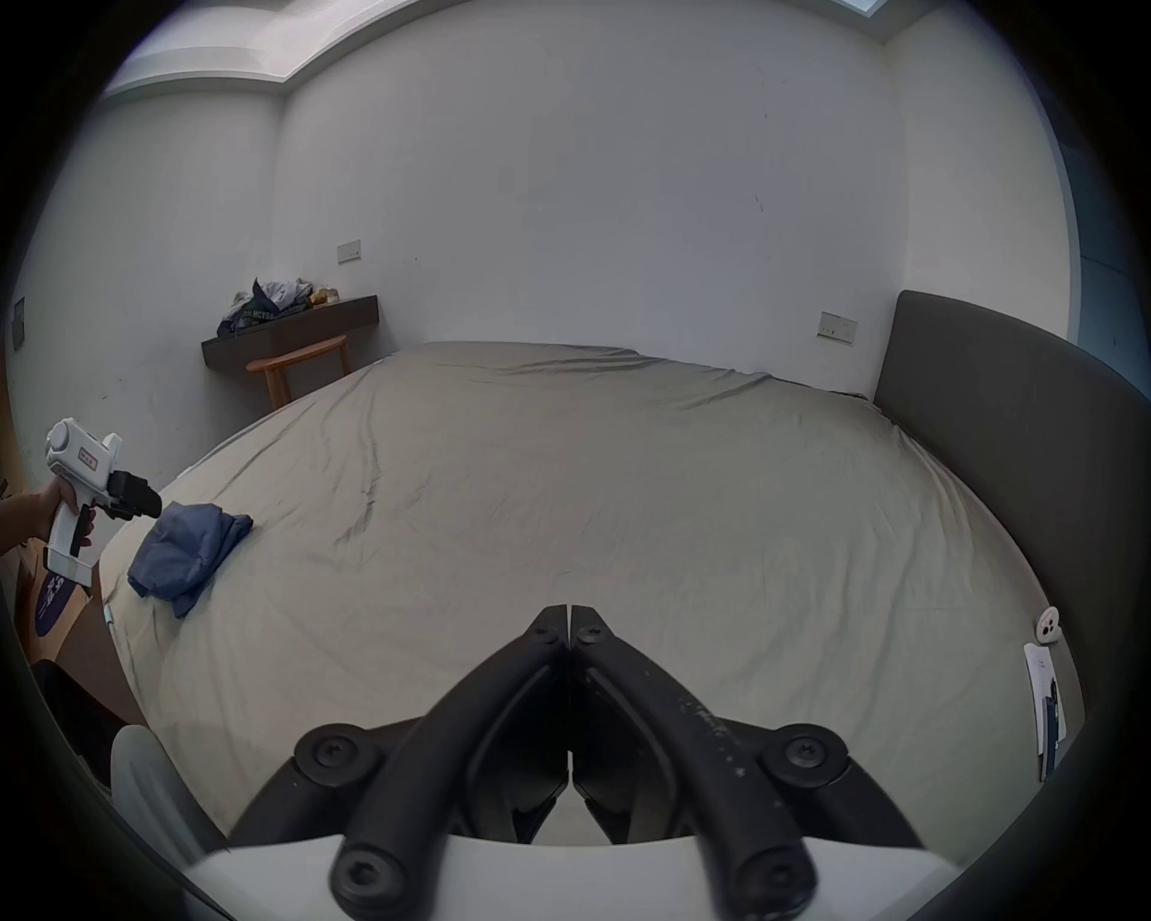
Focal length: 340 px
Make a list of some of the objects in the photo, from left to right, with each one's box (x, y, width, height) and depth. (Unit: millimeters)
1. white wall socket: [337, 239, 24, 25], 1226 mm
2. white wall socket: [817, 312, 40, 33], 1002 mm

